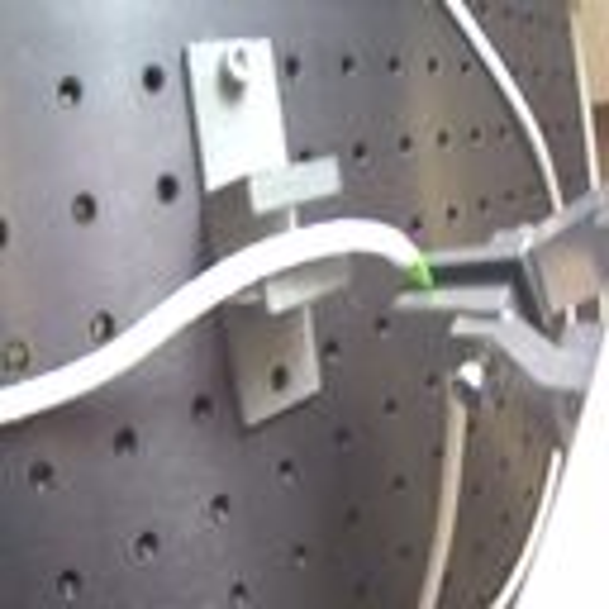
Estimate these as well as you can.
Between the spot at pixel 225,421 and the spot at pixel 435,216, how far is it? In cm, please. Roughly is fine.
11 cm

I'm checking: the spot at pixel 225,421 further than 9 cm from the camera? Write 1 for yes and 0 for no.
1

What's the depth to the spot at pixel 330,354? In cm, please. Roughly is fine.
18 cm

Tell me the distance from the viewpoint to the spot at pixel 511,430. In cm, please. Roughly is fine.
24 cm

